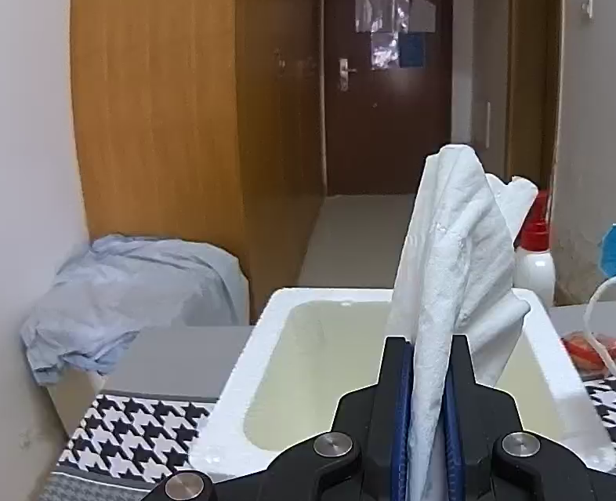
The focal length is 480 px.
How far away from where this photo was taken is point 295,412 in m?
0.305

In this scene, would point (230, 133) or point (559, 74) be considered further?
point (559, 74)

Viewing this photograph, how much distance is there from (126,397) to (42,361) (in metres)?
0.823

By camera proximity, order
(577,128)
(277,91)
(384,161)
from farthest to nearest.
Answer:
(384,161) → (277,91) → (577,128)

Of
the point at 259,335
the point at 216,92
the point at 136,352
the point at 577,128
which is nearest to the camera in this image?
the point at 259,335

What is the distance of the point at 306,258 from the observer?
2845 millimetres

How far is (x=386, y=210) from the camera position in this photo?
357.9 centimetres

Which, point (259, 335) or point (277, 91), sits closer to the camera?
point (259, 335)

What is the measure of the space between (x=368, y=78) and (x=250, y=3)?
242.8 cm

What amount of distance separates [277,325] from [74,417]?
4.019 ft

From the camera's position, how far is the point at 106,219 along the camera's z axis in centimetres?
157.6

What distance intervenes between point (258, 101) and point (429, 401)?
1.669m

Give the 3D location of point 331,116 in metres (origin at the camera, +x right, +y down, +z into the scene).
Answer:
(0.172, -1.085, 3.835)

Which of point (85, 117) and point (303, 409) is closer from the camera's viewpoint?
point (303, 409)

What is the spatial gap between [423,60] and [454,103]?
434mm

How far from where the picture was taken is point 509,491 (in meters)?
0.064

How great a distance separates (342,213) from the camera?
141.67 inches

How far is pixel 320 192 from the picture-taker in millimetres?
3679

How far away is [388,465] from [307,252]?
112.53 inches

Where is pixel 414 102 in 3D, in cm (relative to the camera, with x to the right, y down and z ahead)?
(84.1, -120.4, 372.0)

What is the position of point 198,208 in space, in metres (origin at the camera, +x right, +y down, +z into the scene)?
(-0.354, -0.130, 1.520)

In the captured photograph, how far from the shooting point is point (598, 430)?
0.172 metres

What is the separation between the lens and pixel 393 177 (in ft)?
12.970
